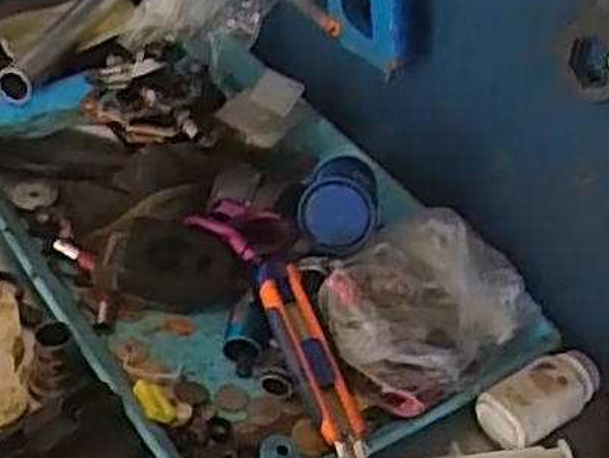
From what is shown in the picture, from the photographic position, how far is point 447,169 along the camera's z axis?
72.4 centimetres

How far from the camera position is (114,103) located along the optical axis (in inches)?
32.55

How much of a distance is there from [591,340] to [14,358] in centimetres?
38.2

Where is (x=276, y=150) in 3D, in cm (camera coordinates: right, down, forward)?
(-2.3, -6.4, 79.8)

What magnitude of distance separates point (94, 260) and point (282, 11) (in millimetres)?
267

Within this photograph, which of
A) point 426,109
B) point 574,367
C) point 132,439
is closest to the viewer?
point 132,439

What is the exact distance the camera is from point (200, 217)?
70.5cm

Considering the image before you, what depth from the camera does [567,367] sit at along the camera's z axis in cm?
64.8

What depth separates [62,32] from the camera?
3.080 feet

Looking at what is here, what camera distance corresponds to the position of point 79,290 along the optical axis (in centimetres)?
70.4

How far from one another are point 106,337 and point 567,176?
333 mm

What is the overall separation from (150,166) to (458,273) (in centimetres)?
26.3

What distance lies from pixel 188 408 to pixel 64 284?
0.15 m

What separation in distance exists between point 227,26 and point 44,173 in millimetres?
207

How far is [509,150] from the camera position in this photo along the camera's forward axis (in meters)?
0.67

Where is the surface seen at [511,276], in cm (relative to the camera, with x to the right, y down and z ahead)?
(14.3, 3.3, 67.9)

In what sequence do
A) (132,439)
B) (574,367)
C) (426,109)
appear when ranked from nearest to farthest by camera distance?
(132,439)
(574,367)
(426,109)

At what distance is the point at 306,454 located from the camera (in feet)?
1.99

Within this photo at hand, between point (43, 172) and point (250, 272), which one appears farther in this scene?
point (43, 172)

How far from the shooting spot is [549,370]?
644 mm

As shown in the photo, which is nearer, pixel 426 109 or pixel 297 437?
pixel 297 437

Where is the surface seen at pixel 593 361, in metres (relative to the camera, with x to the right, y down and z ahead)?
(0.195, 0.090, 0.663)

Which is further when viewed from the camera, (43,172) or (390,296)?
(43,172)
